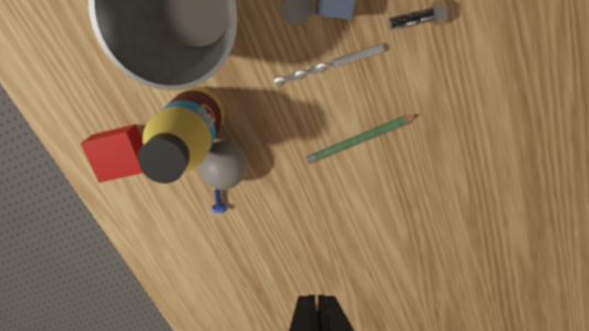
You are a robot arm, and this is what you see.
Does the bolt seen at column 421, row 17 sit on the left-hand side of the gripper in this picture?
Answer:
no
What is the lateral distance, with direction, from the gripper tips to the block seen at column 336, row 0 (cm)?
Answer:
right: 2.7 cm
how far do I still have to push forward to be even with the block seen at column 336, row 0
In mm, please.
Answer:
217 mm
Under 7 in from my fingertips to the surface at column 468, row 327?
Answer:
no
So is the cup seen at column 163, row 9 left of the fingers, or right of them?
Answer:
left
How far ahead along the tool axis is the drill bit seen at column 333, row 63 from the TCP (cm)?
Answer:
24.5 cm
